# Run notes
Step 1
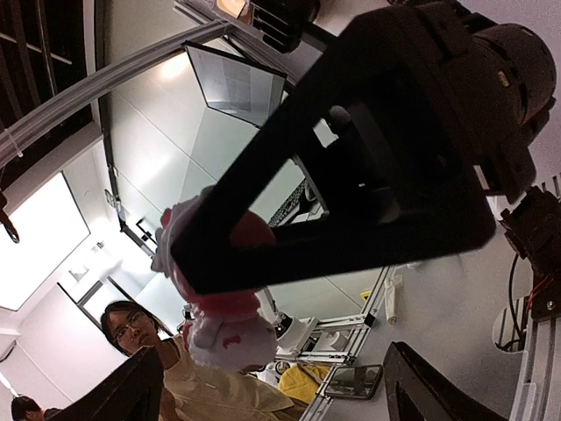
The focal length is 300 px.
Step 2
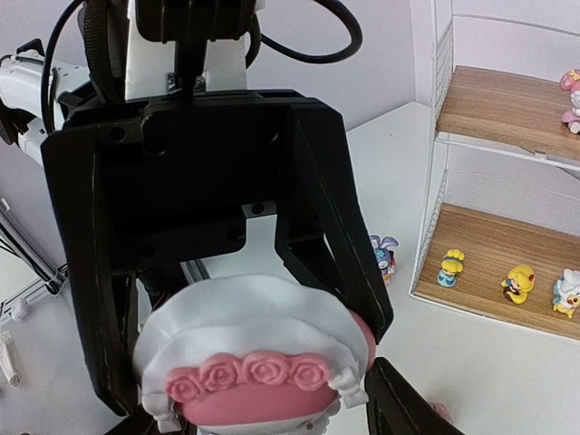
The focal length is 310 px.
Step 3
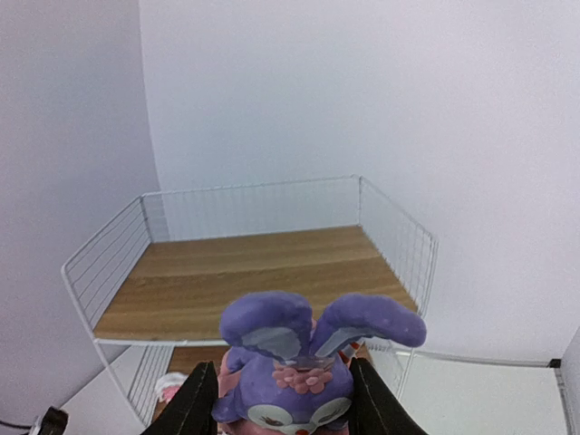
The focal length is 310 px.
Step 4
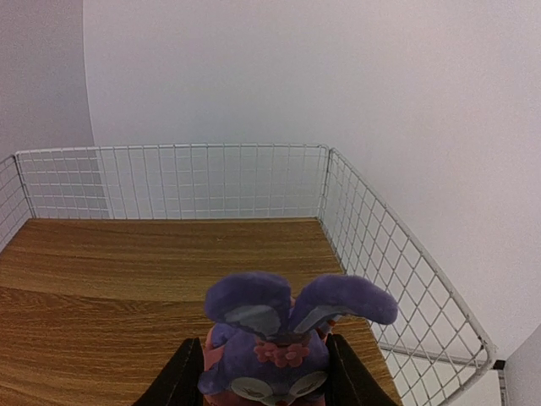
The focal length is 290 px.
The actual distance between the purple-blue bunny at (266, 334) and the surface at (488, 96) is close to 1.5 feet.
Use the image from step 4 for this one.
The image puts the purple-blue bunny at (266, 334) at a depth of 0.2 feet.
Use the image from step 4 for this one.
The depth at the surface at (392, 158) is 1.4 feet.
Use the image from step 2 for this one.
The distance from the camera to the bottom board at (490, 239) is 1.3 feet.
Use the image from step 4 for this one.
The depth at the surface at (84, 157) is 2.1 feet.
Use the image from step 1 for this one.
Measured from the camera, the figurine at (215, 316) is 0.3 feet away.
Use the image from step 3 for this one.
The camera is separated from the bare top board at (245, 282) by 1.0 feet.
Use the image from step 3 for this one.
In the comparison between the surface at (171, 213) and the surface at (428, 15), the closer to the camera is the surface at (428, 15).
